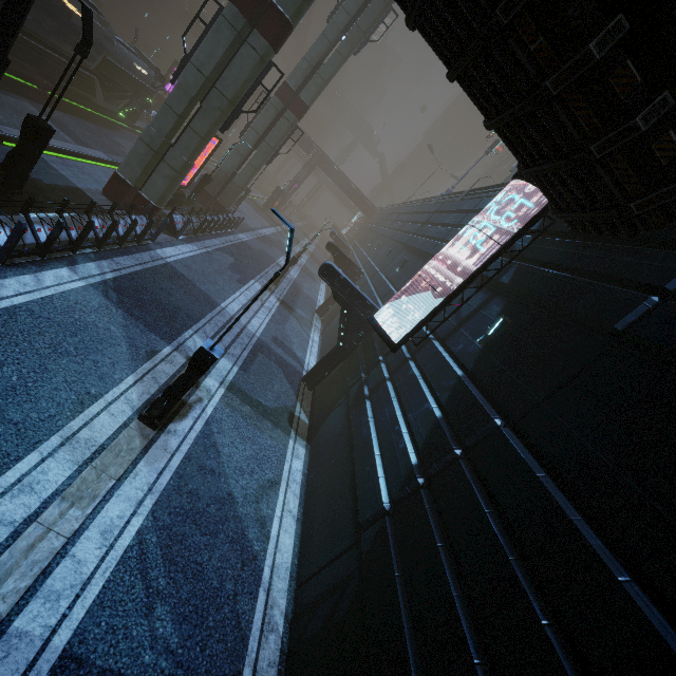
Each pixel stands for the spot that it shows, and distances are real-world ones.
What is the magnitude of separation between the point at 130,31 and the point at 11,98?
39.2 metres

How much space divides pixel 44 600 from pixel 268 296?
18009mm

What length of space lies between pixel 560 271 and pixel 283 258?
28.3 m

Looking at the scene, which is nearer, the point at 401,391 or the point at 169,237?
the point at 401,391

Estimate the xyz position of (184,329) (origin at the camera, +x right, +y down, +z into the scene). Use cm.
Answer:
(-542, -32, 1191)

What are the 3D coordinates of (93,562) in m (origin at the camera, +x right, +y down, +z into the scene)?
(-3.87, 3.56, 5.36)

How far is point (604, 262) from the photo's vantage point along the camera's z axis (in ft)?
22.5

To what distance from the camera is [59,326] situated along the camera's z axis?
812 centimetres

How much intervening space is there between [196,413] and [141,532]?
355 centimetres

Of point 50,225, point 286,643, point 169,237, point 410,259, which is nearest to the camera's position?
point 286,643

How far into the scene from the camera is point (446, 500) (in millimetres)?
5836

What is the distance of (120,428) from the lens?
7.41m

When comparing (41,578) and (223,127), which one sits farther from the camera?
(223,127)

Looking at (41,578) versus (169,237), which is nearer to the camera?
(41,578)

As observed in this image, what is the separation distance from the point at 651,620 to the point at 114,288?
13183 millimetres

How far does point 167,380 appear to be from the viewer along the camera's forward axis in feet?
31.2

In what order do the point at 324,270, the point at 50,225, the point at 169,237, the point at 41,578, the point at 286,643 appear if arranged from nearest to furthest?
the point at 41,578 → the point at 286,643 → the point at 50,225 → the point at 324,270 → the point at 169,237

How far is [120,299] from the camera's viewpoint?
10531 millimetres

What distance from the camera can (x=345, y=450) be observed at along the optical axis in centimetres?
1009

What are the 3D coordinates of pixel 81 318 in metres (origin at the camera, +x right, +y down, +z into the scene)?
(-6.68, -0.51, 8.81)

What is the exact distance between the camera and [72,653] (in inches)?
177

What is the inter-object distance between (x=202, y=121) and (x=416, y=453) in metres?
15.0

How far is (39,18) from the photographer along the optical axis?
1920 cm
